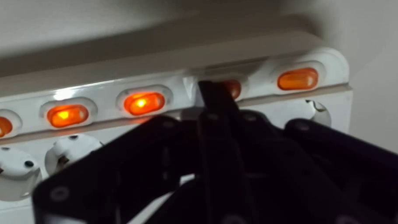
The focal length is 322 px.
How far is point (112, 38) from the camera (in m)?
0.20
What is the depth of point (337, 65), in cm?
17.3
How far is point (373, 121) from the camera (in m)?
0.24
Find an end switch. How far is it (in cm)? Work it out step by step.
Position in the image: (298, 78)
Opposite edges: (277, 80), (318, 78)
Size in the image = √((318 - 277)² + (80 - 78)²) = 41 px
Physical size ≈ 2.3 cm
Depth = focal length × physical size / size in the image = 322 × 2.3 / 41 = 18.1 cm
